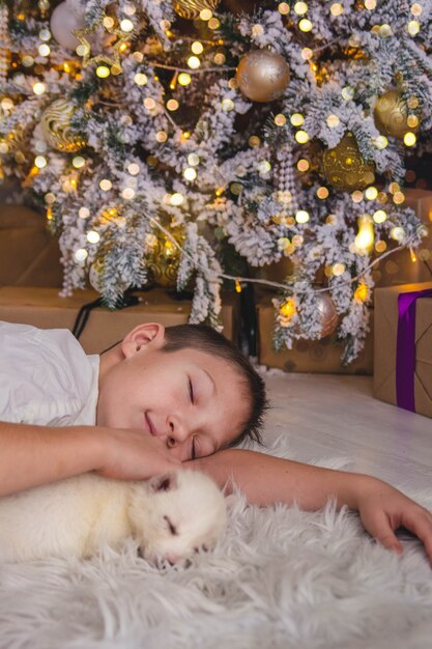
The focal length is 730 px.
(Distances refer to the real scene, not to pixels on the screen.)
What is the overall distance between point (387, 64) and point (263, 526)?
1.12 metres

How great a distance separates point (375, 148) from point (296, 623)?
1.17m

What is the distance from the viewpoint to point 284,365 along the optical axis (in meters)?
1.98

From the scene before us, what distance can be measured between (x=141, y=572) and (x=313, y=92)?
1214 mm

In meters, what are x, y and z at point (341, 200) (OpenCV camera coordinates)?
(0.30, -0.30, 1.77)

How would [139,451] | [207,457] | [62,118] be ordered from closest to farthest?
[139,451] → [207,457] → [62,118]

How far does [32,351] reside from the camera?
1015mm

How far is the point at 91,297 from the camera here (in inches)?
79.1

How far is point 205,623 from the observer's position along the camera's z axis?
2.27ft

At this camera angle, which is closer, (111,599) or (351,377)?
(111,599)

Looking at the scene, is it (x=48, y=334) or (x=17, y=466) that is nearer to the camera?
(x=17, y=466)

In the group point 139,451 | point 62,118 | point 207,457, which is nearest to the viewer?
point 139,451

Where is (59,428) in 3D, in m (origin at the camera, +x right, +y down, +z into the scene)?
(-0.18, 0.12, 0.85)

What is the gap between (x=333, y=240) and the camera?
1.73m

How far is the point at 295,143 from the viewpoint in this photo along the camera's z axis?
172cm

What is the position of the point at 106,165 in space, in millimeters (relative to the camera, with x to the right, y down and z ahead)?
(-280, -405, 1855)

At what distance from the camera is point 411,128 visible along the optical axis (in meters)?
1.63

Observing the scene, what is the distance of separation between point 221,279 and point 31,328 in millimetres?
822

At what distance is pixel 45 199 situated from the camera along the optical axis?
202cm

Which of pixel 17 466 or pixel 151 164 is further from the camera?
pixel 151 164

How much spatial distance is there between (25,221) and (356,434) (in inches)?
60.6

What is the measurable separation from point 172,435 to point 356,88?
1005mm

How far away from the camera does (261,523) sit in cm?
91
